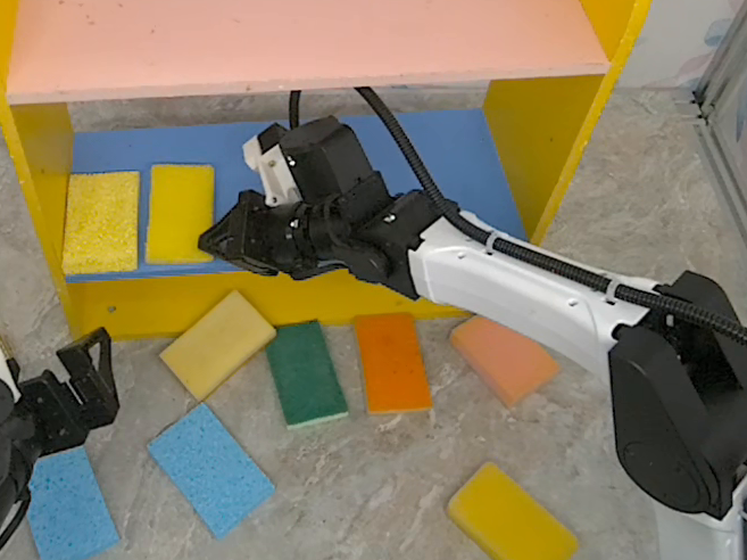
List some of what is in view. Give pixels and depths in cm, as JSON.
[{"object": "orange scrub sponge", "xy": [393, 353], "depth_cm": 96.2}, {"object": "dark green scrub sponge", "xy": [299, 361], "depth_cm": 94.6}, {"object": "pale yellow sponge", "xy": [231, 334], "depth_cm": 96.1}, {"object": "yellow shelf unit frame", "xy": [545, 124], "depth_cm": 75.2}]
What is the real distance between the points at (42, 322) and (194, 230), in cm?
25.2
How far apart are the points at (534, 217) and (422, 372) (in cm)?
21.7
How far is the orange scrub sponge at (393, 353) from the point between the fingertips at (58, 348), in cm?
40.2
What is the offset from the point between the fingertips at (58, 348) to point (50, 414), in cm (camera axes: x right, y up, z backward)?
1.8, -2.9, 10.1
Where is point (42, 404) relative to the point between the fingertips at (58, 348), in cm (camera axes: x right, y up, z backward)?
1.3, -2.1, 10.4
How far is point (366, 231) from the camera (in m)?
0.681
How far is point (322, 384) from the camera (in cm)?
93.4
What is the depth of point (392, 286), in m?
0.693
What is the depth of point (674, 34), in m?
1.192
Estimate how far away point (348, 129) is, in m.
0.715
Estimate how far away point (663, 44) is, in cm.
121.0
